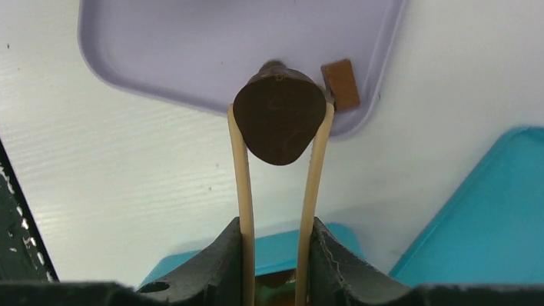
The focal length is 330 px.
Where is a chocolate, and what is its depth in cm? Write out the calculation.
Position in the image: (278, 107)
Endpoints: (248, 147), (309, 78)
Apparent size = sqrt((309 - 248)^2 + (147 - 78)^2) = 92 px
Real size: about 3.1 cm
Distance from the camera = focal length * real size / apparent size = 330 * 3.1 / 92 = 11.1 cm
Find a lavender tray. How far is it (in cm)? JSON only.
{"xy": [179, 50], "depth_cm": 24.7}
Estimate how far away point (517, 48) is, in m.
0.241
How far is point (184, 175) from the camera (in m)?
0.274
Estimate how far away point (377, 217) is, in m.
0.278
